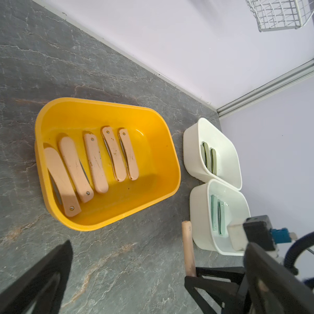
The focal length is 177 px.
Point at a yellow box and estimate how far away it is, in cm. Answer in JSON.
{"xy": [111, 111], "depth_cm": 30.3}
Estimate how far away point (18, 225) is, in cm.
21.7
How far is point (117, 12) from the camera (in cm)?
38.8
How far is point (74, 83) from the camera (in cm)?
32.7
